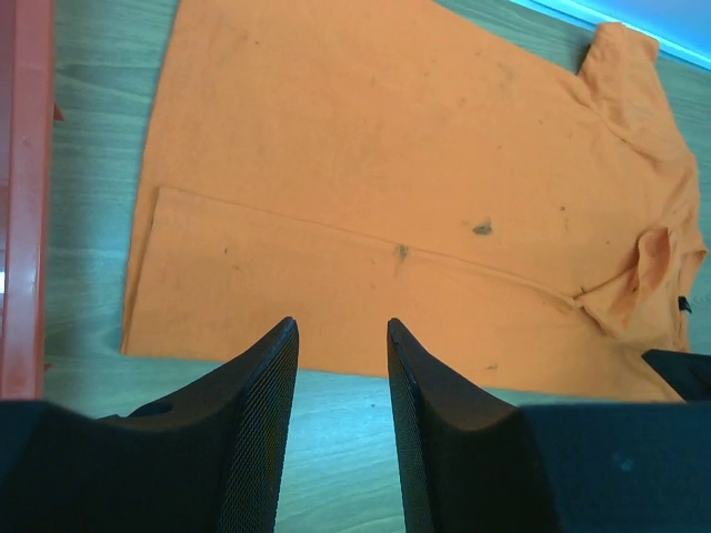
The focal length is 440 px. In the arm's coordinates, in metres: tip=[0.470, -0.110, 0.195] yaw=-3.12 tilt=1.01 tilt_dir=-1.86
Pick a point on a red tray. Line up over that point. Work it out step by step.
Red tray: at (26, 19)
Spot straight below the gripper: (242, 312)
Error right in the picture ≈ -0.112 m
Error up in the picture ≈ 0.134 m
Picture right, in the arm's axes = (cos(yaw), sin(yaw)) = (cos(-3.12), sin(-3.12)) = (-1.000, -0.022)
Picture up, in the arm's axes = (-sin(yaw), cos(yaw)) = (0.022, -1.000)
Move = error right × picture right + error up × picture up = -0.112 × (-1.000, -0.022) + 0.134 × (0.022, -1.000) = (0.115, -0.132) m
Goal = tip + move = (0.470, -0.110) + (0.115, -0.132) = (0.585, -0.242) m
Distance to move = √(0.115² + (-0.132)²) = 0.175 m
Already lined up (within 0.02 m)? 0.175 ≥ 0.02, so no
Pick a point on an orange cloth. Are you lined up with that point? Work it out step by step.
Orange cloth: at (381, 161)
Spot straight below the gripper: (242, 312)
Error right in the picture ≈ 0.109 m
Error up in the picture ≈ 0.121 m
Picture right, in the arm's axes = (cos(yaw), sin(yaw)) = (cos(-3.12), sin(-3.12)) = (-1.000, -0.022)
Picture up, in the arm's axes = (-sin(yaw), cos(yaw)) = (0.022, -1.000)
Move = error right × picture right + error up × picture up = 0.109 × (-1.000, -0.022) + 0.121 × (0.022, -1.000) = (-0.106, -0.123) m
Goal = tip + move = (0.470, -0.110) + (-0.106, -0.123) = (0.364, -0.233) m
Distance to move = √((-0.106)² + (-0.123)²) = 0.162 m
Lined up (within 0.02 m)? 0.162 ≥ 0.02, so no
